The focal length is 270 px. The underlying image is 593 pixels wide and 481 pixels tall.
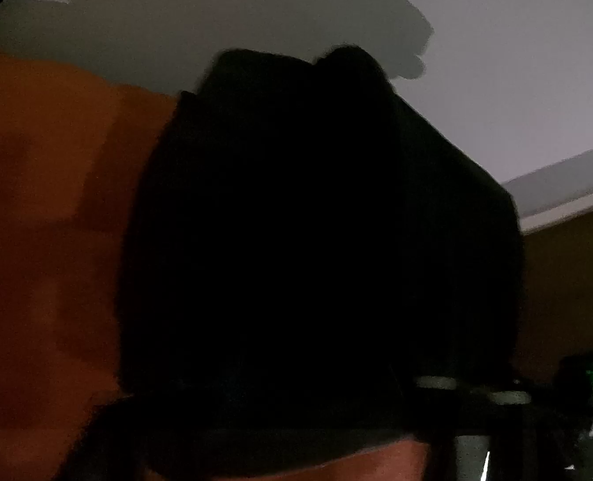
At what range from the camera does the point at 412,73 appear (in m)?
0.406

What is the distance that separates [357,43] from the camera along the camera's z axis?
0.369m

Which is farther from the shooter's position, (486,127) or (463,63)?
(486,127)

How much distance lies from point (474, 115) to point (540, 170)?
33.3 centimetres

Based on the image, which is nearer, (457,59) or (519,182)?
(457,59)

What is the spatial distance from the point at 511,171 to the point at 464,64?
396 mm

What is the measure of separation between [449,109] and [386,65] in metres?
0.177

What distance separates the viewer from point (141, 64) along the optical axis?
15.31 inches

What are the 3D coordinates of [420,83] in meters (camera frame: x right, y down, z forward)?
(0.230, -0.309, 0.422)

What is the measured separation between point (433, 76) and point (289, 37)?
0.274m

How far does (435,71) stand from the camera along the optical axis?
389 millimetres

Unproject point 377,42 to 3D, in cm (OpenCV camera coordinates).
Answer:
(13.0, -34.3, 36.0)

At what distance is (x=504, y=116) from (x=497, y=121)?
0.076 feet

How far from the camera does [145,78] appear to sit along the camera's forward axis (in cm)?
41.8

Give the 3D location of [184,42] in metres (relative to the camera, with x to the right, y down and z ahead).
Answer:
(-0.208, -0.359, 0.365)

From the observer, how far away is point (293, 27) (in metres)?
0.352

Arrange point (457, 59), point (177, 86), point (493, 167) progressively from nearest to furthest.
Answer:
point (457, 59) < point (177, 86) < point (493, 167)

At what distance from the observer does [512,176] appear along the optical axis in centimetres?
59.4

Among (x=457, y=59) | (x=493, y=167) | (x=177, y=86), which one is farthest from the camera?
(x=493, y=167)

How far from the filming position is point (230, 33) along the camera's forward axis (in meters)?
0.359

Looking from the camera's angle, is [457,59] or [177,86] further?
[177,86]

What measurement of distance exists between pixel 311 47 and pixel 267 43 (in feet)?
0.254

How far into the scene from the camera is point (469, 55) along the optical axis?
13.10 inches
